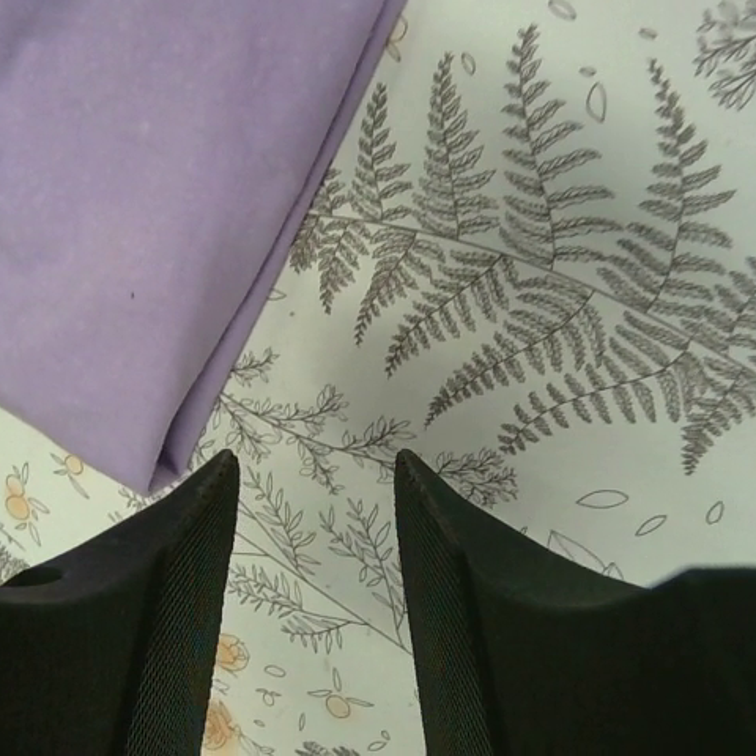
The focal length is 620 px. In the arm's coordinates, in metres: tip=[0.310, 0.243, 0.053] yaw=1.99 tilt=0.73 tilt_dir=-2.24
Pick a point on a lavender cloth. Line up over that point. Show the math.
Lavender cloth: at (65, 188)
Where the gripper would land: (368, 420)
Error right in the image ≈ -0.089 m
Error up in the image ≈ 0.067 m
Image right, in the arm's axes = (cos(yaw), sin(yaw)) = (cos(1.99), sin(1.99)) = (-0.407, 0.913)
Image up, in the arm's axes = (-sin(yaw), cos(yaw)) = (-0.913, -0.407)
Move = error right × image right + error up × image up = -0.089 × (-0.407, 0.913) + 0.067 × (-0.913, -0.407) = (-0.025, -0.109) m
New position = tip + move = (0.310, 0.243) + (-0.025, -0.109) = (0.285, 0.134) m
Distance to move = √((-0.025)² + (-0.109)²) = 0.112 m
Lined up before the move (within 0.02 m)? 0.112 ≥ 0.02, so no
